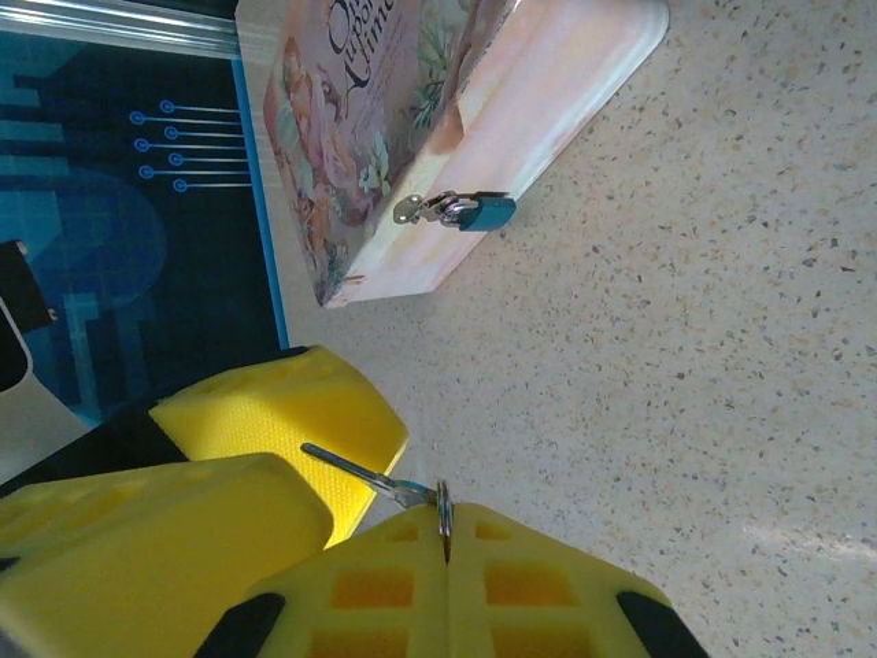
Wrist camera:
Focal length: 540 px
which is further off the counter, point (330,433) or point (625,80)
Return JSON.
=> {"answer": "point (330,433)"}
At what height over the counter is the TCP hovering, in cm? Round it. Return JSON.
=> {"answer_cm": 17}
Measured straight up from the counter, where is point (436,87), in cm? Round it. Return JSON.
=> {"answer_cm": 9}
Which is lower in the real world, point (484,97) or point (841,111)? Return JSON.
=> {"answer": "point (841,111)"}
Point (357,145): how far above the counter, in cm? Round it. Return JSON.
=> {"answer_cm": 8}
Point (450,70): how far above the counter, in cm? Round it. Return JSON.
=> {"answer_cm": 9}
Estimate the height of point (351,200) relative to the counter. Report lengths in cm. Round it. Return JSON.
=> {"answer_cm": 8}
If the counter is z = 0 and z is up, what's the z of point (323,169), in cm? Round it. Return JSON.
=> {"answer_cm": 9}
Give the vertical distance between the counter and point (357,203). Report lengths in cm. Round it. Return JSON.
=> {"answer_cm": 9}
